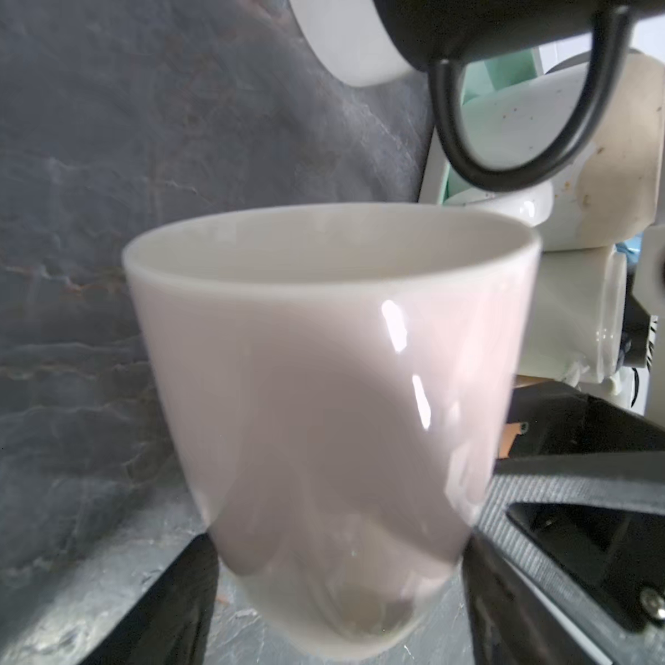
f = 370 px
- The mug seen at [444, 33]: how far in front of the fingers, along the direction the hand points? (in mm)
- Roughly 74 mm ahead of the tips.
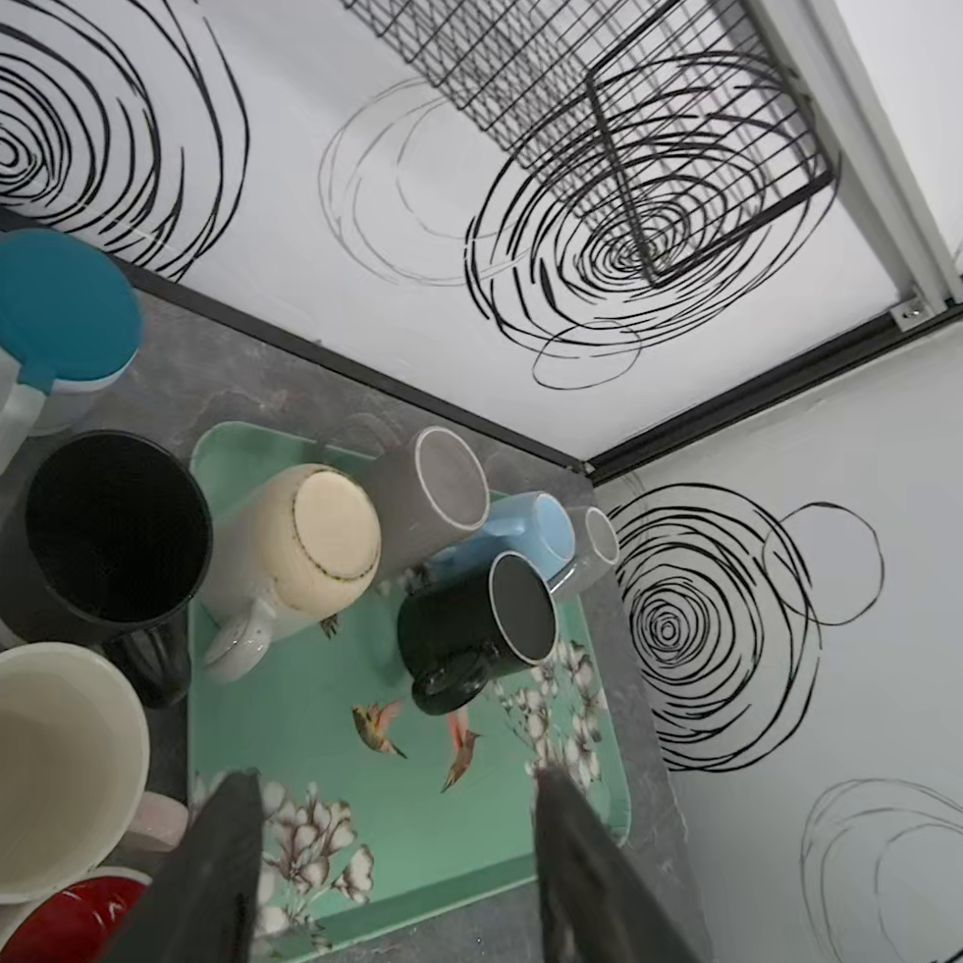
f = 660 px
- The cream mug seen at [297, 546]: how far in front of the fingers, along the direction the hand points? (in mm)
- Roughly 241 mm ahead of the tips.
